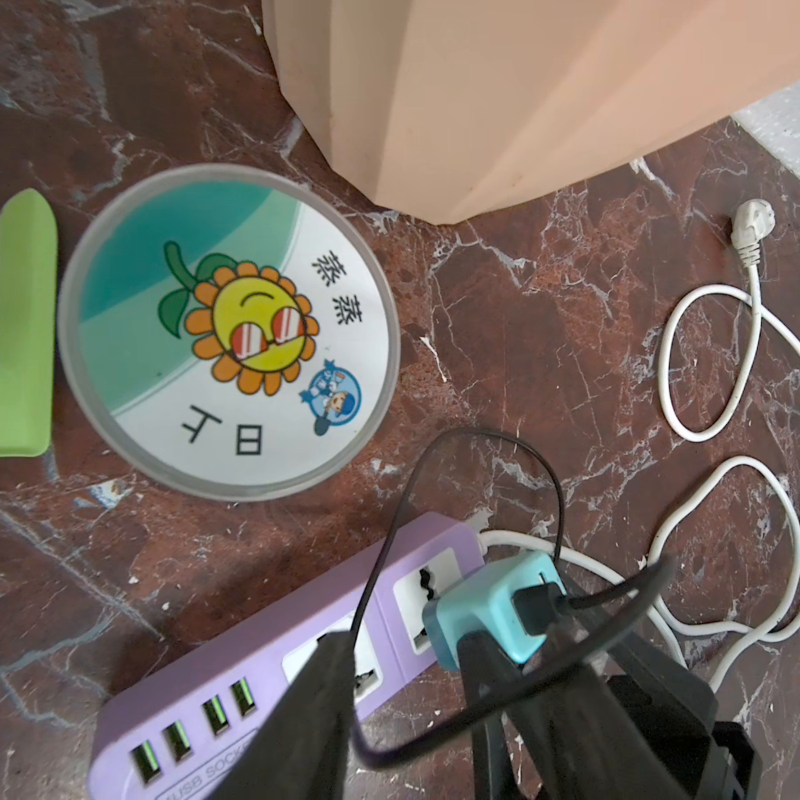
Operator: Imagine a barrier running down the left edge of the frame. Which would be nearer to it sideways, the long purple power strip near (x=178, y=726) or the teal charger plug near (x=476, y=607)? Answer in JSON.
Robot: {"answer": "the long purple power strip"}
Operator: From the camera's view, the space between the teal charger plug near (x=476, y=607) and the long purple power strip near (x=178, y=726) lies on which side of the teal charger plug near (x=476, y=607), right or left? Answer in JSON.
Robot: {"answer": "left"}
